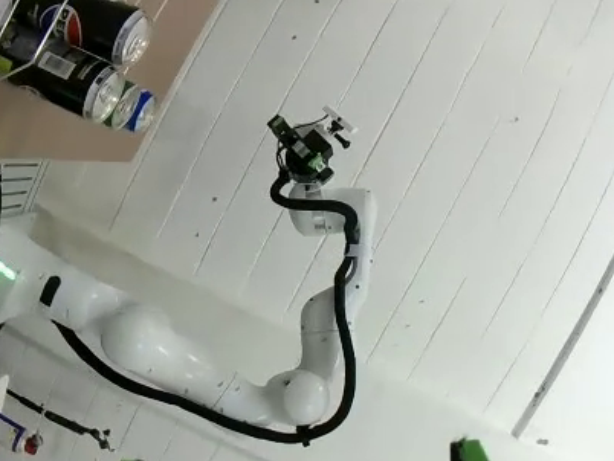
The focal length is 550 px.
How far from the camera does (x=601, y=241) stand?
85.78 inches

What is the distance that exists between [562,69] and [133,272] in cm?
195.1

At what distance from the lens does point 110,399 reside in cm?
215.4

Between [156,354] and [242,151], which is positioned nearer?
[156,354]

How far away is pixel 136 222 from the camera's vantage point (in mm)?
2095

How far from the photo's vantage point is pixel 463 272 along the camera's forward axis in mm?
2174

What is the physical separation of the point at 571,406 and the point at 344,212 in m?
1.816

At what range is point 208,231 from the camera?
2.108 m

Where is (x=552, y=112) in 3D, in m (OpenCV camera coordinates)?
(1.013, -0.513, 2.128)

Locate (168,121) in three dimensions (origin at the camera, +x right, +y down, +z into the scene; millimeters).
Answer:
(-533, -429, 2082)

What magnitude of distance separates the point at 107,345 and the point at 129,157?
0.408 metres

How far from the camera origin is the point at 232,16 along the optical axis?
2.062 metres

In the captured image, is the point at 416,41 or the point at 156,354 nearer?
the point at 156,354

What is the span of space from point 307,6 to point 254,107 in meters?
0.456

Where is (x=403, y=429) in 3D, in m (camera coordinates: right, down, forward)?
(0.412, 0.840, 2.216)

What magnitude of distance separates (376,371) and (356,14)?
1.435 meters

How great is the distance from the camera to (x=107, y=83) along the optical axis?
46.6 centimetres

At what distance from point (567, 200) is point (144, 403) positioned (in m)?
1.969

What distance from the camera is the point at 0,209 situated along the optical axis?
2.839ft

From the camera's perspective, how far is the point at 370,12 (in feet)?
6.804

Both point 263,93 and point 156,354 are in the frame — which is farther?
point 263,93
